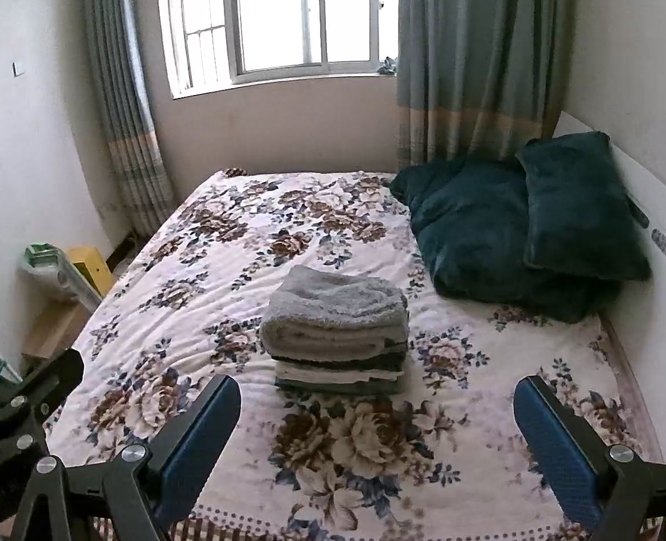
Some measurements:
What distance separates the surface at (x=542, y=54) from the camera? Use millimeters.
Around 1254 mm

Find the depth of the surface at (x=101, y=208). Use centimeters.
Around 203.5 cm

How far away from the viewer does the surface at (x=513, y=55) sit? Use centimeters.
Around 132.1 cm

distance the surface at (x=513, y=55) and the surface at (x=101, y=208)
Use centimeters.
Around 265.7 cm

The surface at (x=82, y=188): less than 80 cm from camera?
Nope

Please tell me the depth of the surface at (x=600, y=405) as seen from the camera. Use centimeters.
Around 69.8 cm

